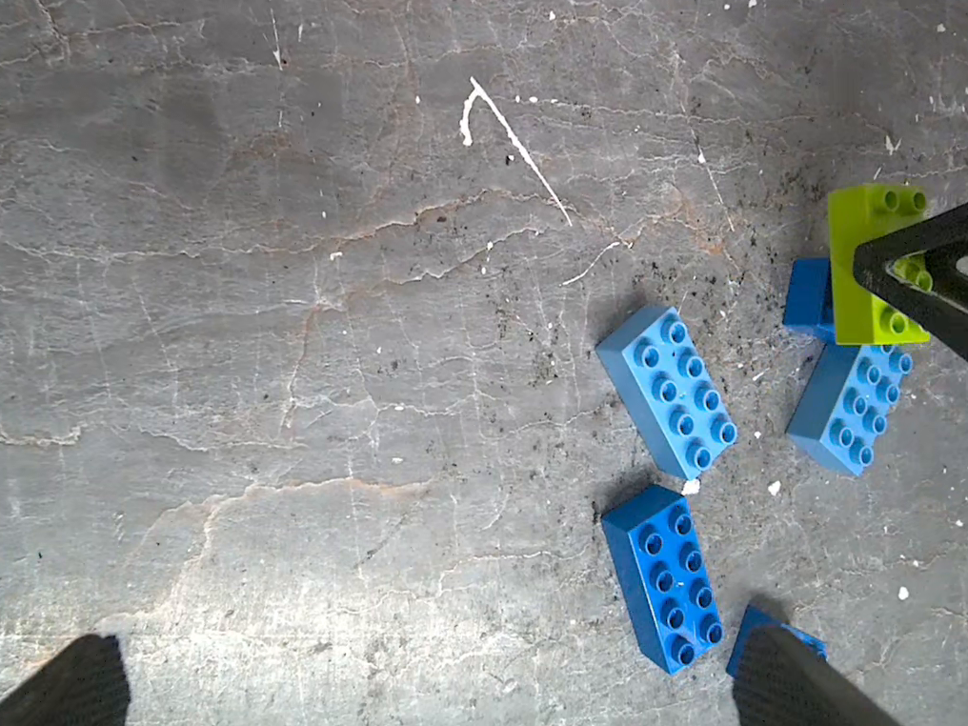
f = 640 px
To set a cup down right next to the small blue brick at (670, 395), which side of the image should it go on, left or right?
[1] left
[2] right
2
A speaker who always confuses left and right asks for 'the right one' of the lime-green long lego brick at (873, 209) and the small blue brick at (670, 395) in this picture. Which do they actually want, the lime-green long lego brick at (873, 209) or the small blue brick at (670, 395)?
[1] the lime-green long lego brick
[2] the small blue brick
2
A hand reaching in from which edge of the photo is more likely to knock the lime-green long lego brick at (873, 209), right or left?
[1] left
[2] right
2
